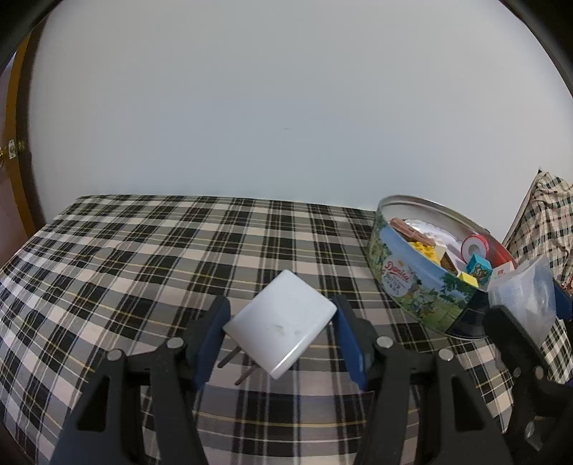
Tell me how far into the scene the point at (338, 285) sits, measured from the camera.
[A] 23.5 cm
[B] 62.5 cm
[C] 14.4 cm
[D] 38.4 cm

[A] 23.5 cm

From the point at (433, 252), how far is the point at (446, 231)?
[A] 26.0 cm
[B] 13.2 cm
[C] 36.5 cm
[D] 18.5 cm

[D] 18.5 cm

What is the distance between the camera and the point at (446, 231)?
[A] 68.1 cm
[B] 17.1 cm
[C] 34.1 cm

[C] 34.1 cm

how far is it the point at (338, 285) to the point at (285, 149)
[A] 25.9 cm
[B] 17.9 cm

[A] 25.9 cm

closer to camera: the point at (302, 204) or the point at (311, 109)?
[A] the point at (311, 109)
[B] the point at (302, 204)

[A] the point at (311, 109)

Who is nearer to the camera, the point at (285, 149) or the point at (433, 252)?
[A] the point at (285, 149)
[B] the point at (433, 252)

[B] the point at (433, 252)

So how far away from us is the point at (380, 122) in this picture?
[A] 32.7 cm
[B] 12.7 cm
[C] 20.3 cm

[A] 32.7 cm

